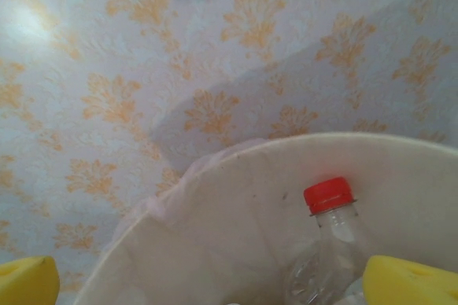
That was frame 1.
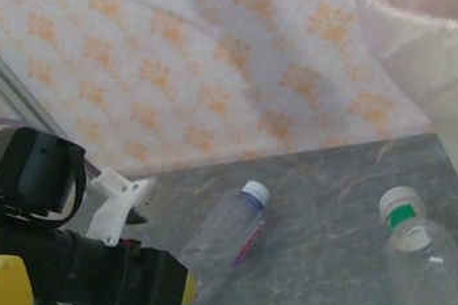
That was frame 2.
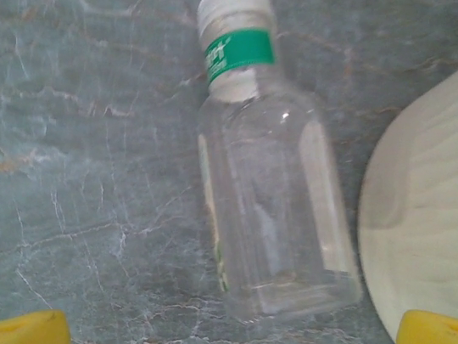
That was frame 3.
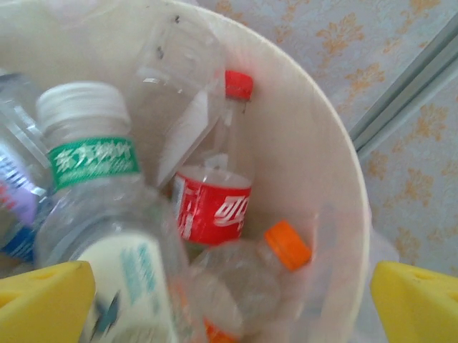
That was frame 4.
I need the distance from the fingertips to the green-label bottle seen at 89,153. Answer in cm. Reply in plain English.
The distance from the fingertips to the green-label bottle seen at 89,153 is 8.2 centimetres.
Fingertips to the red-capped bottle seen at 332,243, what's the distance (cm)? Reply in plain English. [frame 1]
From the fingertips, the distance to the red-capped bottle seen at 332,243 comes to 13.6 centimetres.
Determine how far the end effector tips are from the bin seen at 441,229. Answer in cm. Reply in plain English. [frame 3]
The Euclidean distance from the gripper fingertips to the bin seen at 441,229 is 9.3 centimetres.
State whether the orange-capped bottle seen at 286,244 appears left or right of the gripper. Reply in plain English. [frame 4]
The lateral correction needed for the orange-capped bottle seen at 286,244 is to the right.
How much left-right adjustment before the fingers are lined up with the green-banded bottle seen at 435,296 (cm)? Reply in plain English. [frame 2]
The sideways correction needed to align the end effector with the green-banded bottle seen at 435,296 is 11.3 centimetres to the right.
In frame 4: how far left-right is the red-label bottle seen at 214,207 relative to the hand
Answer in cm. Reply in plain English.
Seen from the wrist camera, the red-label bottle seen at 214,207 is offset from the fingertips by 1.3 centimetres to the left.
